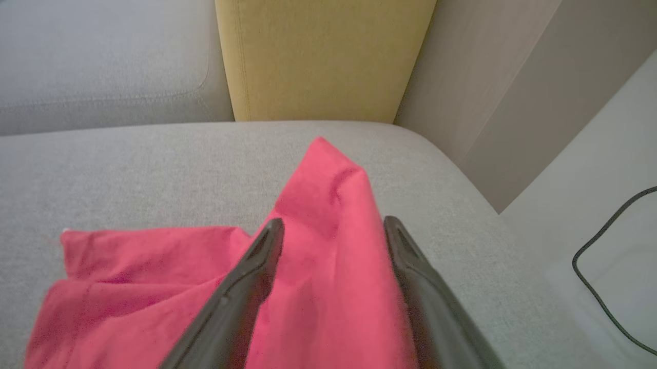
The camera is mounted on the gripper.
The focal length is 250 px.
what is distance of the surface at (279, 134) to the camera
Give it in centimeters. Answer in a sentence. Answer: Looking through the camera, the surface at (279, 134) is about 31.3 centimeters away.
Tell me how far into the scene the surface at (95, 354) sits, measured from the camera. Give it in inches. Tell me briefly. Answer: The depth of the surface at (95, 354) is 4.6 inches.
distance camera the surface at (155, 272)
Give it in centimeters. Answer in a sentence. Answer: The surface at (155, 272) has a depth from the camera of 15.0 centimeters.
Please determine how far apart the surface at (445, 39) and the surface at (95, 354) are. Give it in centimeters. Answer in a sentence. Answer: The segment joining the surface at (445, 39) and the surface at (95, 354) has a length of 50.7 centimeters.
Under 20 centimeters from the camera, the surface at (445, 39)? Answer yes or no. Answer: No
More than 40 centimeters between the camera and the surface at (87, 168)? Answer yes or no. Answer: No
